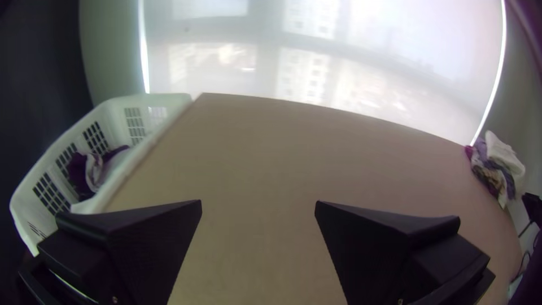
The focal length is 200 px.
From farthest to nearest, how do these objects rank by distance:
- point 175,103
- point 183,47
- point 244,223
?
1. point 183,47
2. point 175,103
3. point 244,223

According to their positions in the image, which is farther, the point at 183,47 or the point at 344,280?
the point at 183,47

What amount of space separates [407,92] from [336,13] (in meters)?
0.306

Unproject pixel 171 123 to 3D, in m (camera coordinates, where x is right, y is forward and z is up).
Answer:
(-0.160, 0.335, 0.061)

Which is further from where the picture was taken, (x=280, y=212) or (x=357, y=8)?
(x=357, y=8)

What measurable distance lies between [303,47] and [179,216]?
0.483 metres

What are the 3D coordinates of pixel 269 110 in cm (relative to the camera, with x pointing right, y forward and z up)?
(2.3, 37.4, 9.0)

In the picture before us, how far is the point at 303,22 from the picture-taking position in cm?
38.4

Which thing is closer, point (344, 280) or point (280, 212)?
point (344, 280)

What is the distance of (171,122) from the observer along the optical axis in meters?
0.334

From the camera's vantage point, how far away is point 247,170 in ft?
0.927

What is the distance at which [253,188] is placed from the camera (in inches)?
10.38

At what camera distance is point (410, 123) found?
0.462m

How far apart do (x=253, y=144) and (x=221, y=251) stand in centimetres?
17.2

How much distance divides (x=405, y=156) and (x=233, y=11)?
20.79 inches

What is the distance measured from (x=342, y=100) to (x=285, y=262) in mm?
446

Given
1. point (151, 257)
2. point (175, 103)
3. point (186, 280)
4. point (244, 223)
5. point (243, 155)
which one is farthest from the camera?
point (175, 103)

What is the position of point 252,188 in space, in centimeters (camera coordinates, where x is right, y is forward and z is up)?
(-0.7, 26.4, -4.4)

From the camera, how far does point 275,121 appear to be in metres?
0.355

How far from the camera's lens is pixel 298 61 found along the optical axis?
454 millimetres

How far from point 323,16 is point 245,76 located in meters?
0.266

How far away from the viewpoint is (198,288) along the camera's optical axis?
0.571ft

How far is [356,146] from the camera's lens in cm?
33.2
